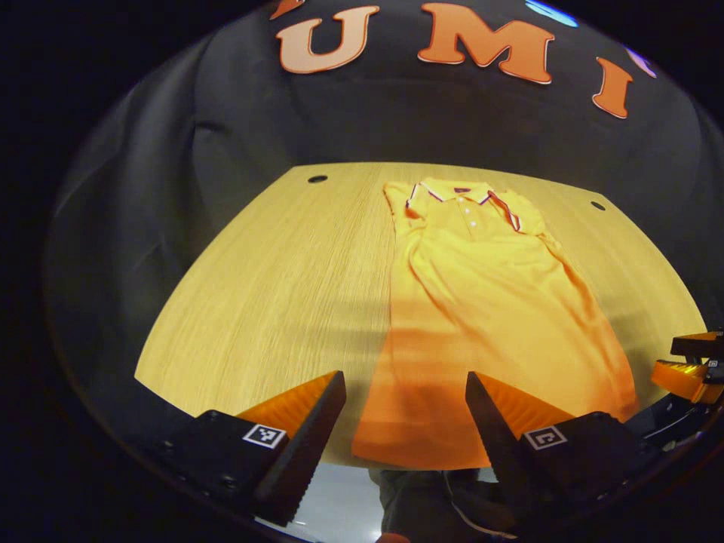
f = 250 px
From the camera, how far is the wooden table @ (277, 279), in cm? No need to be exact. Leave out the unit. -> 33
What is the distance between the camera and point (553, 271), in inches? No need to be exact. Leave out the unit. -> 11
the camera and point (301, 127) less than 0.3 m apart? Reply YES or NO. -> NO.
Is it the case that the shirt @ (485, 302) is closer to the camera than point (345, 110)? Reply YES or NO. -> YES.
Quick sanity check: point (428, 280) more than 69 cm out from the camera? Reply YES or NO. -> NO.
